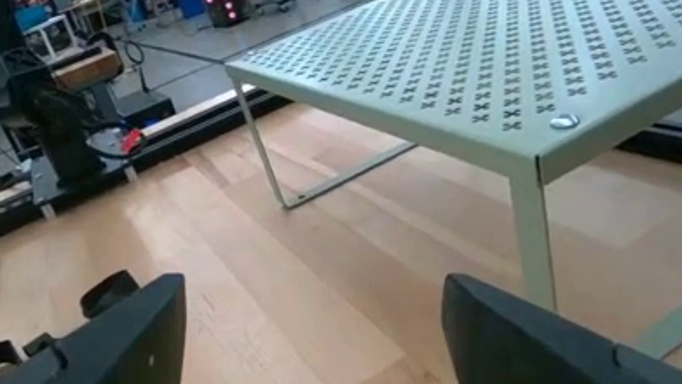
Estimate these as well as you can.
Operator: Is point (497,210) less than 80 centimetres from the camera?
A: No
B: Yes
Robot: B
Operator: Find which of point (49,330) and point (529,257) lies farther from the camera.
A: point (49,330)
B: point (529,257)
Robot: A
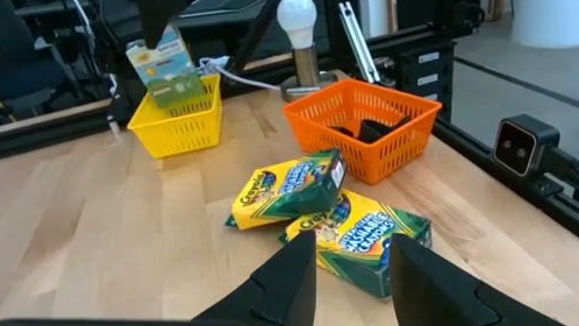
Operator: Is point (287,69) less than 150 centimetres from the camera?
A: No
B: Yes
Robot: B
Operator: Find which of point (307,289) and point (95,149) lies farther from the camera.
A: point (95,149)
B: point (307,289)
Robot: A
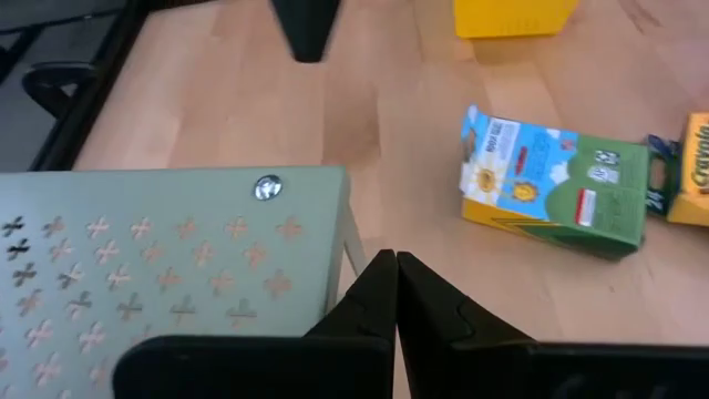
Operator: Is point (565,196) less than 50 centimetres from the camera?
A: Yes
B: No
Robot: A
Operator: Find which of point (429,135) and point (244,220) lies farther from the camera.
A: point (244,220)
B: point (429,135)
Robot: B
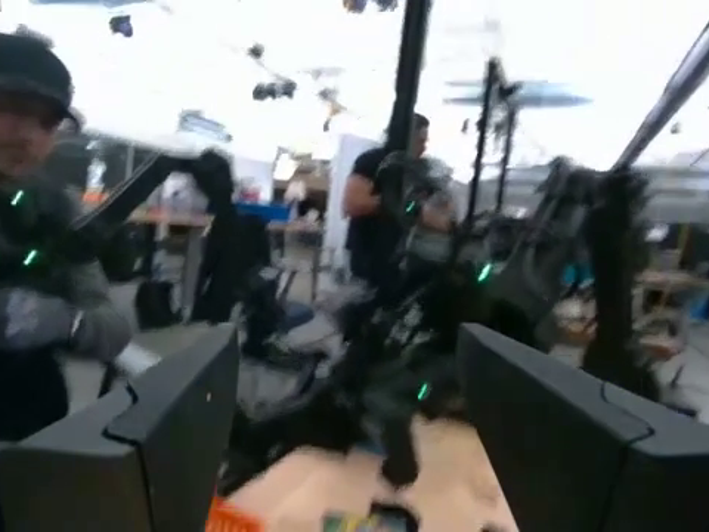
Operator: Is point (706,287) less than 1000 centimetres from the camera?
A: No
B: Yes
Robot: B
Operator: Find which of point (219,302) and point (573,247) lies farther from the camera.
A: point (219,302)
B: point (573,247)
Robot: A
